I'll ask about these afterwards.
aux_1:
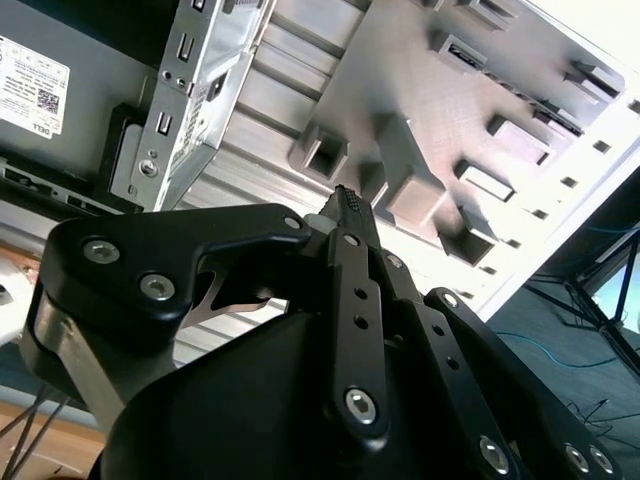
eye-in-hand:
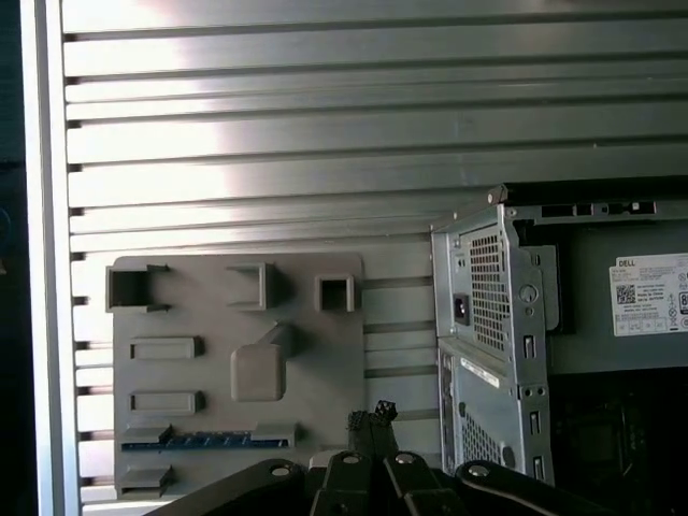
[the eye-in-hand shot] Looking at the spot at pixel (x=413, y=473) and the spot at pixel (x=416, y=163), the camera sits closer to the spot at pixel (x=413, y=473).
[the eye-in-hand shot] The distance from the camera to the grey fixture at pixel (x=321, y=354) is 37.2 cm.
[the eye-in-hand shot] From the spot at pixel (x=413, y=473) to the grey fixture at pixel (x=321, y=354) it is 27.1 cm.
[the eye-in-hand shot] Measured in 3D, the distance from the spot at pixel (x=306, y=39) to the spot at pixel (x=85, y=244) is 27.2 cm.
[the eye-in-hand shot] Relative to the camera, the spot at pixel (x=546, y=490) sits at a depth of 9.5 cm.
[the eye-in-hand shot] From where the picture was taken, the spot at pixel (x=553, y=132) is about 38.8 cm away.
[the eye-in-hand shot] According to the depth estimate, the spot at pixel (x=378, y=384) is 38.0 cm from the camera.
